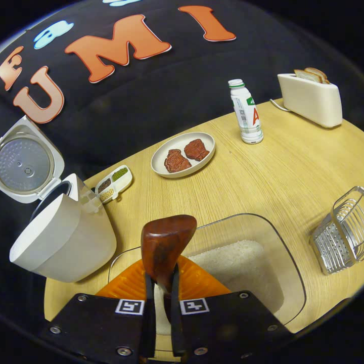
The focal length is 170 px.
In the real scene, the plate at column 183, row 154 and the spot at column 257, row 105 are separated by 0.426 meters, point to point.
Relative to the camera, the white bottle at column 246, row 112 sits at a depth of 0.329 meters.
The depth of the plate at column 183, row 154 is 0.488 meters.
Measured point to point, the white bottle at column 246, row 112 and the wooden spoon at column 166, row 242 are 0.370 meters apart.
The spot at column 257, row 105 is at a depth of 0.558 meters.
